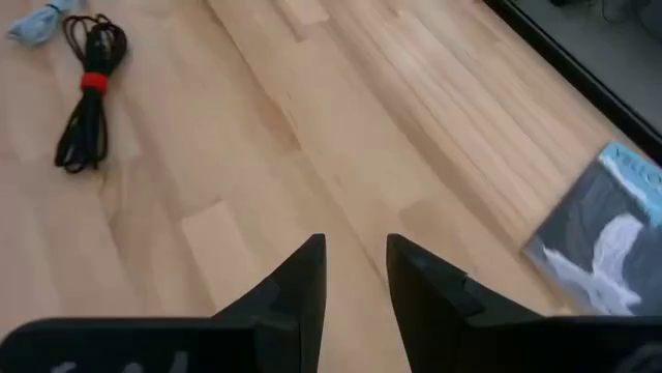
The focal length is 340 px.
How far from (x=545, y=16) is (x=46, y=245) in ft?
2.29

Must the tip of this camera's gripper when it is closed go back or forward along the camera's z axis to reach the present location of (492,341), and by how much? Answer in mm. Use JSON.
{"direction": "back", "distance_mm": 58}

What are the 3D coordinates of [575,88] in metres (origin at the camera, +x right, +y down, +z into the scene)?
(0.340, -0.138, 0.457)

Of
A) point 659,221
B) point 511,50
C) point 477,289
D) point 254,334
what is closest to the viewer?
point 254,334

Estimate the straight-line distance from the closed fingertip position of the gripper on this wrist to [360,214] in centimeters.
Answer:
21.2

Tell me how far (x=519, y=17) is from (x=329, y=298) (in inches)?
19.63

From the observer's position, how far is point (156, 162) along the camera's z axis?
312mm

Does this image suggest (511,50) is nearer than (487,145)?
No

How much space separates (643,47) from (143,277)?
755 millimetres

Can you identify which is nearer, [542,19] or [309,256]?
[309,256]

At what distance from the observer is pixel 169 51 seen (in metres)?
0.38

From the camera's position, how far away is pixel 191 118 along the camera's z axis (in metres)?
0.34

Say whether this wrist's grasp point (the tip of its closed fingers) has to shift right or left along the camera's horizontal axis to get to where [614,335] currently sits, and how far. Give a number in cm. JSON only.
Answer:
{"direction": "right", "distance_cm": 2.0}

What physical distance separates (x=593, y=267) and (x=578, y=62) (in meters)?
0.31

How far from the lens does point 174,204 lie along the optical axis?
0.30 meters

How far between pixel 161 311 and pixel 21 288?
4.07 inches

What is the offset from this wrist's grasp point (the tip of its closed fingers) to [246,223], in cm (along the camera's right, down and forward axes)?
(-8.4, 1.2, 19.0)

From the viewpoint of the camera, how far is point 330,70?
1.314ft

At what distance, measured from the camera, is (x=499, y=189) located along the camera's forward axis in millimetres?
360

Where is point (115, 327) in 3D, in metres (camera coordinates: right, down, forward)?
(-0.022, 0.014, 0.034)

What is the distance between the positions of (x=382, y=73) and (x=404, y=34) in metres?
0.09

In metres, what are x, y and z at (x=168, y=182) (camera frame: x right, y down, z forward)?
(-0.147, -0.005, 0.304)

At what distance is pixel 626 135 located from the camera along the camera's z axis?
42.9cm

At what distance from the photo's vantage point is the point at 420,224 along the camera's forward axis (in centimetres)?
32.6

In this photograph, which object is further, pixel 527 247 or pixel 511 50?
pixel 511 50

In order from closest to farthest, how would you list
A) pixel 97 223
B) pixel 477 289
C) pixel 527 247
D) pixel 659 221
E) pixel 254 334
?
1. pixel 254 334
2. pixel 477 289
3. pixel 97 223
4. pixel 527 247
5. pixel 659 221

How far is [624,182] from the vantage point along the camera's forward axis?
0.38 meters
